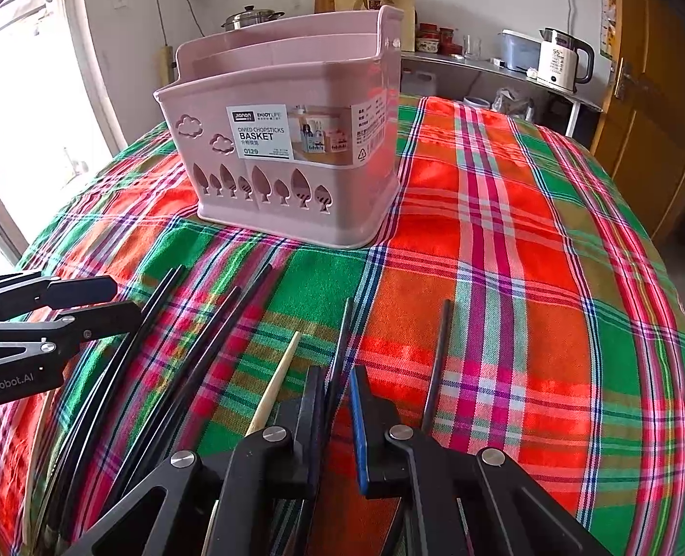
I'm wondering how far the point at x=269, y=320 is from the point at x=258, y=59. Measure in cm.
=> 16.3 centimetres
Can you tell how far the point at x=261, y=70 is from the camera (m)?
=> 0.111 metres
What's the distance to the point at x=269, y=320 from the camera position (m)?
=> 0.149 metres
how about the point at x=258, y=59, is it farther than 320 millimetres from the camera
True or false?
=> False
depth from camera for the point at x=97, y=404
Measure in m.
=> 0.115 metres
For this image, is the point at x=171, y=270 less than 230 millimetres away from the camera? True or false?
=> True
